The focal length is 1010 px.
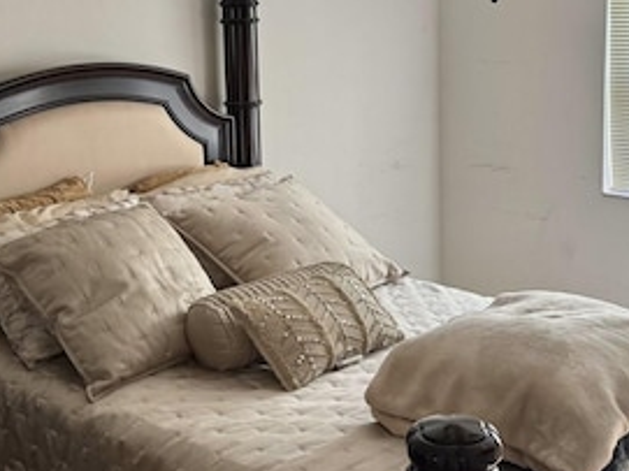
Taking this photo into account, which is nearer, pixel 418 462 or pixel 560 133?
pixel 418 462

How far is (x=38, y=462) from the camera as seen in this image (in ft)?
8.53

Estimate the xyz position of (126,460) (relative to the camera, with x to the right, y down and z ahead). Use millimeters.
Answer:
(-428, 507, 2360)

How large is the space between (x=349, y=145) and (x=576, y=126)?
3.28 ft

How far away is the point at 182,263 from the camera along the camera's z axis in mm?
2847

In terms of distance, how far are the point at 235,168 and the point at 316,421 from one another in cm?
158

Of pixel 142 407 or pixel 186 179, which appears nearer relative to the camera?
pixel 142 407

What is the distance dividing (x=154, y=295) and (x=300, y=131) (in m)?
1.63

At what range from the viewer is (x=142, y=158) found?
137 inches

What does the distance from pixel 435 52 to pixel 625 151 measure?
102cm

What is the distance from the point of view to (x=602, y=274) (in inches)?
177

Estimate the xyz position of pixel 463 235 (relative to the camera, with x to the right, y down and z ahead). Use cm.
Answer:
(72, 0, 493)

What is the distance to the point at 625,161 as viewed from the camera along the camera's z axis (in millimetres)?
4318

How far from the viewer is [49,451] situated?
8.41ft

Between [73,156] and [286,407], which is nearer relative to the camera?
[286,407]

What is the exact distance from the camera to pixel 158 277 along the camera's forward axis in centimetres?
276

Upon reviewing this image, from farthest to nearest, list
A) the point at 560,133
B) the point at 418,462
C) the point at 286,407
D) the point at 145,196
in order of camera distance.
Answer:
the point at 560,133 → the point at 145,196 → the point at 286,407 → the point at 418,462

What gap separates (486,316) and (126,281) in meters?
0.96

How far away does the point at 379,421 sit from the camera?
7.46 feet

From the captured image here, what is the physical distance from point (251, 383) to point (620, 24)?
249cm

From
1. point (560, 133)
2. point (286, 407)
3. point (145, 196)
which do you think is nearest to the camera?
point (286, 407)

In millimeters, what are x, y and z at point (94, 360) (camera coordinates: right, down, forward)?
(-552, 310, 2572)

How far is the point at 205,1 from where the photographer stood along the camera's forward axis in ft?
12.2
